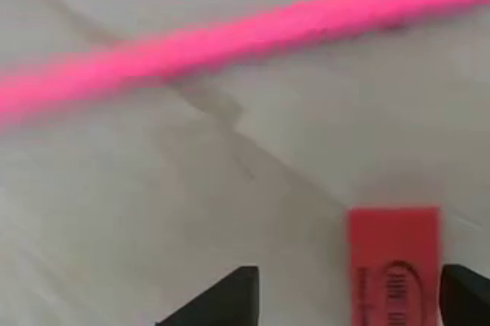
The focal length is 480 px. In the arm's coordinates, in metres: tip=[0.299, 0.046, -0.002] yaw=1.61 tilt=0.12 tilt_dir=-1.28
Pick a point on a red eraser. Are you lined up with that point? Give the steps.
Red eraser: at (393, 295)
Spot straight below the gripper: (352, 278)
Offset right in the picture ≈ 0.010 m
Offset up in the picture ≈ -0.003 m
Picture right, in the arm's axes = (cos(yaw), sin(yaw)) = (cos(1.61), sin(1.61)) = (-0.039, 0.999)
Picture up, in the arm's axes = (-sin(yaw), cos(yaw)) = (-0.999, -0.039)
Move = offset right × picture right + offset up × picture up = 0.010 × (-0.039, 0.999) + (-0.003) × (-0.999, -0.039) = (0.003, 0.010) m
Goal = tip + move = (0.299, 0.046) + (0.003, 0.010) = (0.302, 0.056) m
Distance to move = √(0.003² + 0.010²) = 0.010 m
Lined up (within 0.02 m)? 0.010 < 0.02, so yes
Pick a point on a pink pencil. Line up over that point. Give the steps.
Pink pencil: at (213, 36)
Spot straight below the gripper: (352, 278)
Offset right in the picture ≈ -0.031 m
Offset up in the picture ≈ 0.054 m
Picture right, in the arm's axes = (cos(yaw), sin(yaw)) = (cos(1.61), sin(1.61)) = (-0.039, 0.999)
Picture up, in the arm's axes = (-sin(yaw), cos(yaw)) = (-0.999, -0.039)
Move = offset right × picture right + offset up × picture up = -0.031 × (-0.039, 0.999) + 0.054 × (-0.999, -0.039) = (-0.053, -0.033) m
Goal = tip + move = (0.299, 0.046) + (-0.053, -0.033) = (0.246, 0.013) m
Distance to move = √((-0.053)² + (-0.033)²) = 0.062 m
Lined up already (within 0.02 m)? 0.062 ≥ 0.02, so no
